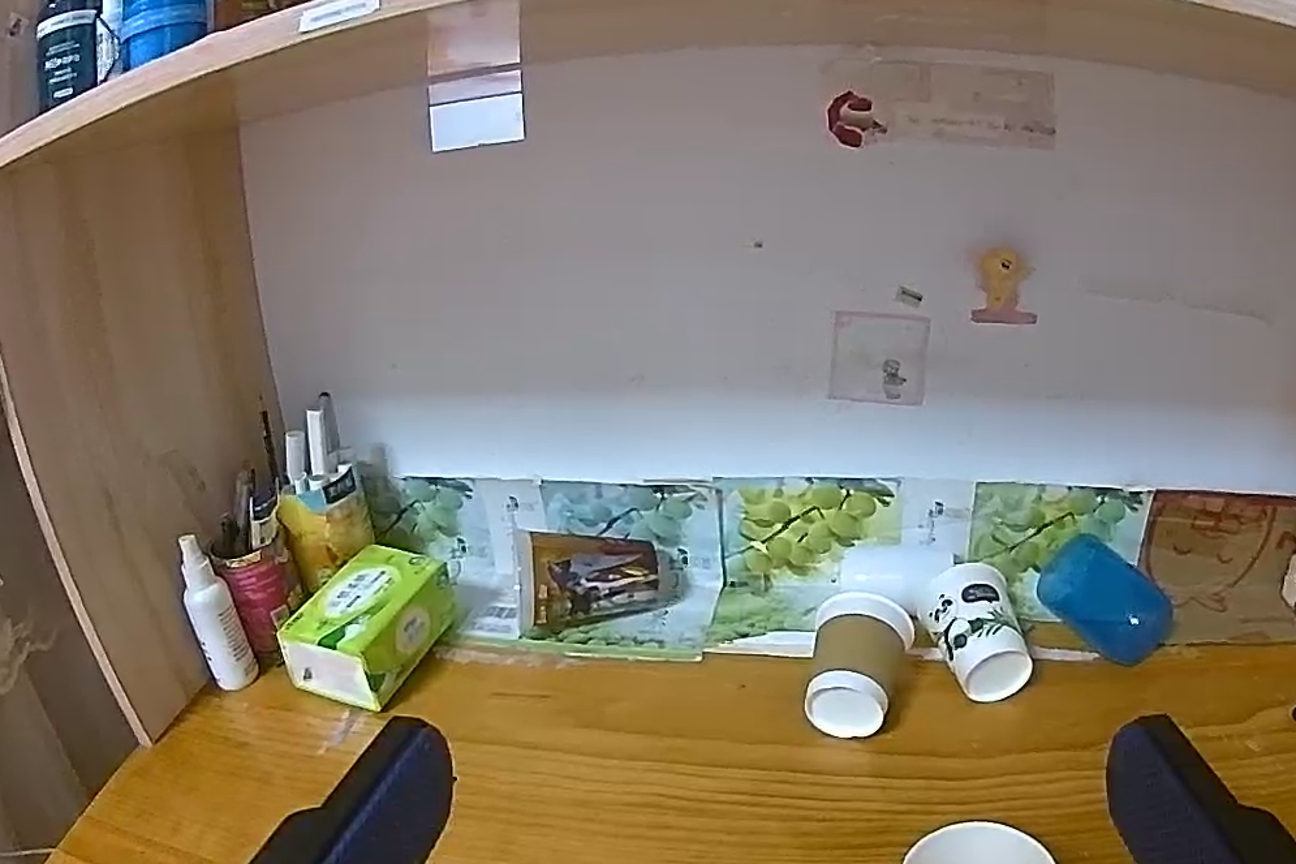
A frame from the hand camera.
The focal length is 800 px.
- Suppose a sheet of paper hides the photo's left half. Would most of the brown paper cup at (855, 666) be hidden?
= no
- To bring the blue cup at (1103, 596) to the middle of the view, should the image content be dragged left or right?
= left
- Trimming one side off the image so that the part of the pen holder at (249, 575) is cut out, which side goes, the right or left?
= left
